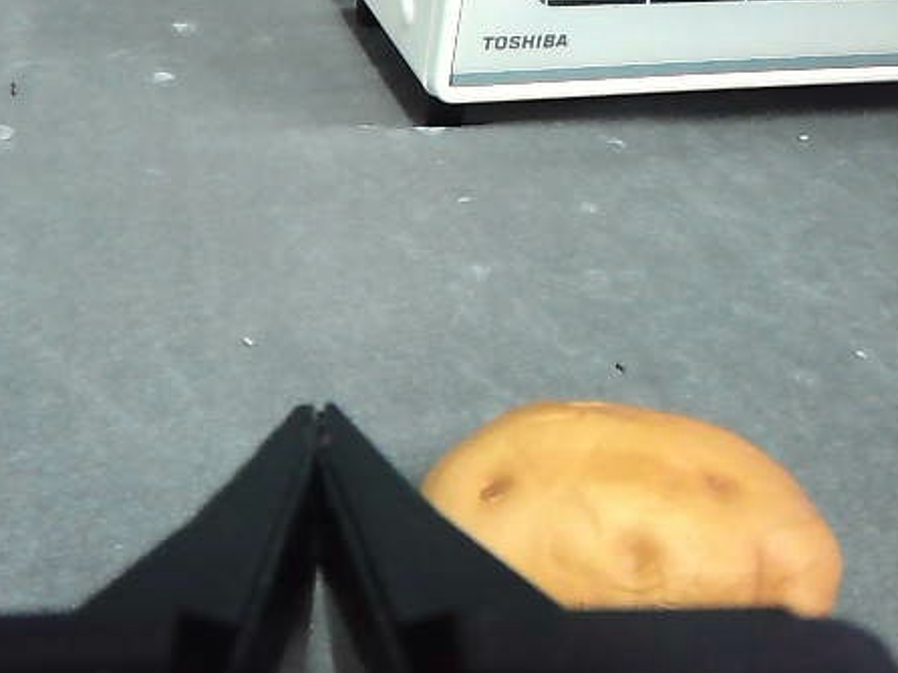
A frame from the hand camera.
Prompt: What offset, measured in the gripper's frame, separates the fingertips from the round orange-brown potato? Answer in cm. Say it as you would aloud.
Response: Six centimetres to the right; five centimetres down; six centimetres forward.

